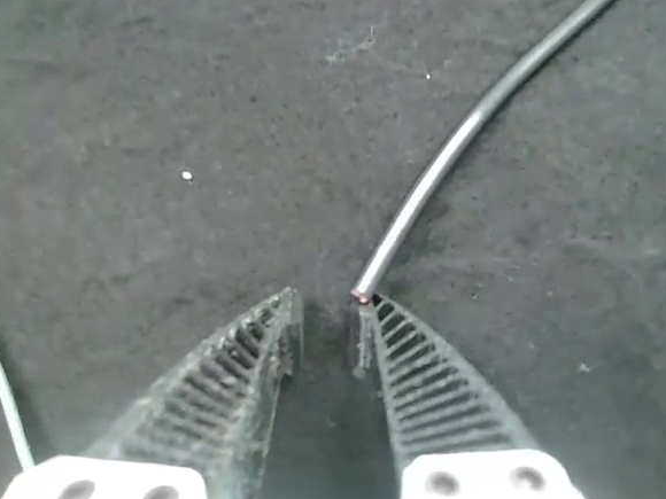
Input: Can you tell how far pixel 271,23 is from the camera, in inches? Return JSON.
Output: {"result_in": 5.3}
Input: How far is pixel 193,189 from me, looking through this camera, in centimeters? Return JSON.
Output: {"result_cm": 13.0}
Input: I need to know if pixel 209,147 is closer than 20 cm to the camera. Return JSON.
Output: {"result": true}
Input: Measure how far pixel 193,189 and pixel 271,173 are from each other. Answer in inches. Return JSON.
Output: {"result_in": 0.8}
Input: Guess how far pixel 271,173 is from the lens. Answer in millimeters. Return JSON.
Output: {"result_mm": 129}
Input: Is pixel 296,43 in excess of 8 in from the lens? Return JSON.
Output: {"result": false}
